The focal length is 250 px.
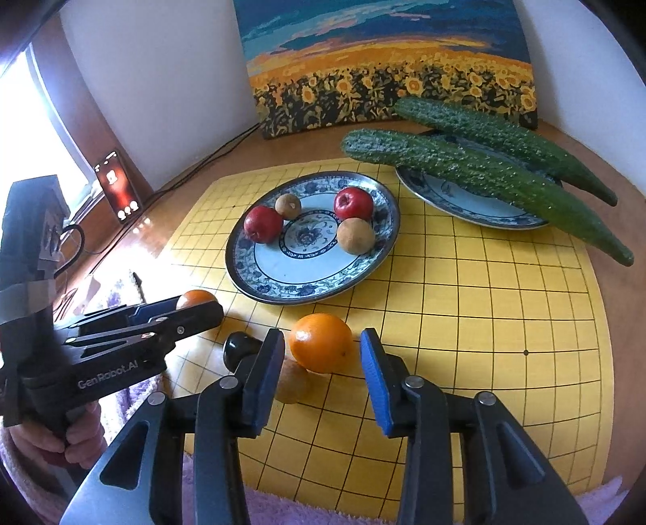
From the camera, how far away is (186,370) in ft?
0.54

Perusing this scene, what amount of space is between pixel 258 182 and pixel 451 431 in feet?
1.04

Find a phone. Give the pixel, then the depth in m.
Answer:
[117, 187], 0.373 m

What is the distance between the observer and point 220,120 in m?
0.43

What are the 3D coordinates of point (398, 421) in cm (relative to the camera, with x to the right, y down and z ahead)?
(2.3, 4.6, 6.3)

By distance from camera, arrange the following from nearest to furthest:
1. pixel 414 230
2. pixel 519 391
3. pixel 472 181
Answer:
pixel 519 391 < pixel 472 181 < pixel 414 230

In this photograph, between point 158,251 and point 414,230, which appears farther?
point 158,251

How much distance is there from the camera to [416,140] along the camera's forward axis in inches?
6.69

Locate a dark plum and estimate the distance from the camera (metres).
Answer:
[238, 348], 0.138 metres

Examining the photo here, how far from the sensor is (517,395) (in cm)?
9.6

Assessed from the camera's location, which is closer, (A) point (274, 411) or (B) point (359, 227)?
(A) point (274, 411)

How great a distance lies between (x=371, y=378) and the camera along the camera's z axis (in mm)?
92

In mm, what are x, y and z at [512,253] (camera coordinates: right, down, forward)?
(141, -13, 147)

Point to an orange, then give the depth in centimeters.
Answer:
[321,343], 12.1 centimeters

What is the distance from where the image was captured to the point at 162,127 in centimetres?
38.0

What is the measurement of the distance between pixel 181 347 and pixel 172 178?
1.519ft

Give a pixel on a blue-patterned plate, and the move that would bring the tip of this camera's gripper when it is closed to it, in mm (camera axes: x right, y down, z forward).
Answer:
[258, 278], offset (-52, -31, 61)

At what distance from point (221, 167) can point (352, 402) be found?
42.1 centimetres

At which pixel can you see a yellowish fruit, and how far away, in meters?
(291, 382), 0.121 meters

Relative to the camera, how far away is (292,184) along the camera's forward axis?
9.62 inches

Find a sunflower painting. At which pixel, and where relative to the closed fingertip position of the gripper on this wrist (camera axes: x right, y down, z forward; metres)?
(387, 68), offset (0.096, -0.346, 0.149)

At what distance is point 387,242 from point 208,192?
0.965 feet

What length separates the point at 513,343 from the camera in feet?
0.38
